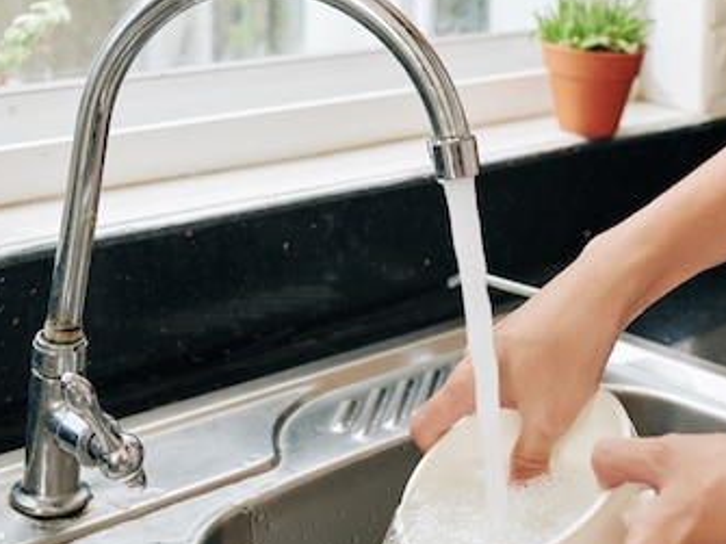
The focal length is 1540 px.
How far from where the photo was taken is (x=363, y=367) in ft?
4.36

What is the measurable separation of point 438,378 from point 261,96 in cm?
35

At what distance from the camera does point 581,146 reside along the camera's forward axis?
1539 mm

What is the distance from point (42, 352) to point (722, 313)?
744 millimetres

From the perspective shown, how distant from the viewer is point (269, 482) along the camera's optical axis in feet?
3.76

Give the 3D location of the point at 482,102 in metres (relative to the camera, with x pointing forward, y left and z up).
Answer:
(1.62, -0.13, 0.18)

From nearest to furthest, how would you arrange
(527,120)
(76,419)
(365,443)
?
(76,419), (365,443), (527,120)

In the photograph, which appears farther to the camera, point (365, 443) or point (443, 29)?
point (443, 29)

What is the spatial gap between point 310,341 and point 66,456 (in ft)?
1.10

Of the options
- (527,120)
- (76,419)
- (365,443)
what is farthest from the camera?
(527,120)

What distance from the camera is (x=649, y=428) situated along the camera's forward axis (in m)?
1.32

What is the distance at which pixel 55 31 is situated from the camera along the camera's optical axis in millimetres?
1451

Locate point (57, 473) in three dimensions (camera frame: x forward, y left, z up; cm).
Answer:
(107, 21, -14)

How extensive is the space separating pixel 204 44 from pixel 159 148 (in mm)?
320

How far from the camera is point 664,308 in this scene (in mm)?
1520

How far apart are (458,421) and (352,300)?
14.6 inches

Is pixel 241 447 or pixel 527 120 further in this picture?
pixel 527 120

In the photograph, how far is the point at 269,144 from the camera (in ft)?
4.70

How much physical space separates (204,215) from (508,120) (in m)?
0.51

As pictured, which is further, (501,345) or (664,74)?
(664,74)

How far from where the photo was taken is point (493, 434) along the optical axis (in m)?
0.94

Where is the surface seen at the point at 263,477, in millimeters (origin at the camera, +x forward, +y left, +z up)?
(1153, 74, -153)

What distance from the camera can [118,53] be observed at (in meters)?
0.97
